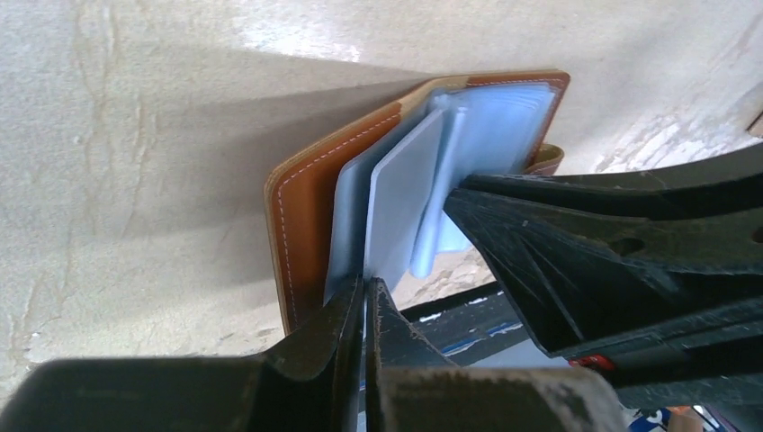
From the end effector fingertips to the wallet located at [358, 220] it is 3.5cm.
